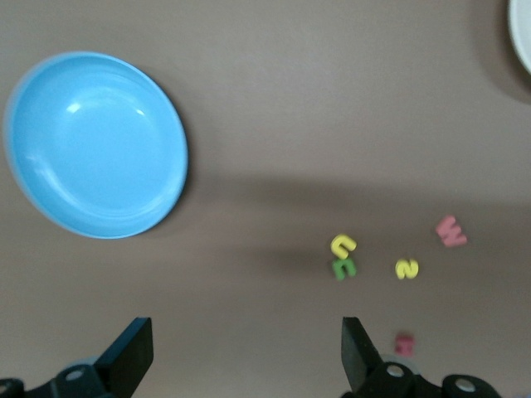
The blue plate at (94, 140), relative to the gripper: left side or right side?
left
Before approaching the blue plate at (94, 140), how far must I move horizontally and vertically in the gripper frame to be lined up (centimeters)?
left by 18.3 cm; up by 11.4 cm
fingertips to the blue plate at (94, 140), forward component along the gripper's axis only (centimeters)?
~20.3 cm
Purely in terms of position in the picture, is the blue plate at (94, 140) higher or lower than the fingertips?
higher
